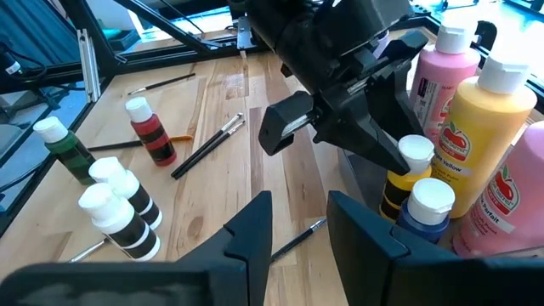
Prompt: 20mm wide hole, the small red paint bottle located at (146, 123) pass or not
Response: no

Prompt: Which of the white cap located at (431, 199) and the green bottle located at (65, 145) is at the front, depth-wise?
Response: the white cap

Prompt: What is the longest measurement of the small red paint bottle located at (146, 123)?
Response: 99mm

